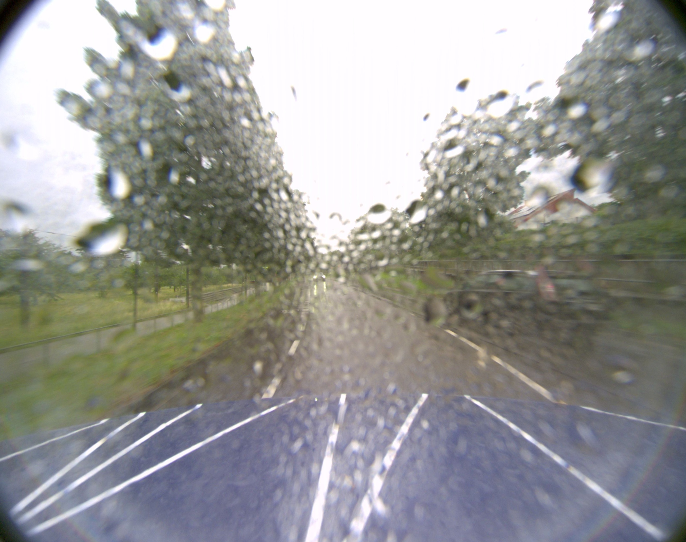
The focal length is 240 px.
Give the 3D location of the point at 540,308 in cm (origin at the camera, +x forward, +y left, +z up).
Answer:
(473, -386, -69)

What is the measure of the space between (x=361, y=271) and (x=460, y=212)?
23118 mm

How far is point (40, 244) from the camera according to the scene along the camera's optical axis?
83.6 feet

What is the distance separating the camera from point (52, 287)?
23.9 metres

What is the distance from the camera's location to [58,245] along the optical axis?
25363 millimetres

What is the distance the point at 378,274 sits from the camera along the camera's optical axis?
3045 centimetres

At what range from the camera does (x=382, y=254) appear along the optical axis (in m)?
34.3

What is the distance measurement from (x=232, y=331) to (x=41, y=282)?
32.0 metres

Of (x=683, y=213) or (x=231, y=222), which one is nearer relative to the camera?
(x=231, y=222)

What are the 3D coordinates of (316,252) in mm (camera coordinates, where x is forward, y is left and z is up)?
(35221, 4104, 3133)

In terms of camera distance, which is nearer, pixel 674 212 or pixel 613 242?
pixel 613 242

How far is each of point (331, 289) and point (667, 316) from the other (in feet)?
59.6

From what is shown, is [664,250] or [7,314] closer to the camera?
[664,250]

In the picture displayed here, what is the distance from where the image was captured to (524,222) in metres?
34.1

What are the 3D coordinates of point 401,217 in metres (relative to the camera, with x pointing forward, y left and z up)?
(52.28, -12.41, 12.14)

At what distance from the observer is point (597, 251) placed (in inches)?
363

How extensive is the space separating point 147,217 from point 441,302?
43.0ft

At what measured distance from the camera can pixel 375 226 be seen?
50.4 meters

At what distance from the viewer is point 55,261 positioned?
78.2 feet

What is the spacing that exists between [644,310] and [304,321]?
7.69 metres

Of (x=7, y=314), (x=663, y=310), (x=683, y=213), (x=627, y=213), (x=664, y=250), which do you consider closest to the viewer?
(x=663, y=310)

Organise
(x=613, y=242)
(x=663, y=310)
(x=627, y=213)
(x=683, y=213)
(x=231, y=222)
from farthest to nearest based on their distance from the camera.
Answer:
(x=627, y=213), (x=683, y=213), (x=613, y=242), (x=231, y=222), (x=663, y=310)

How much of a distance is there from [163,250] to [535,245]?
15.2 m
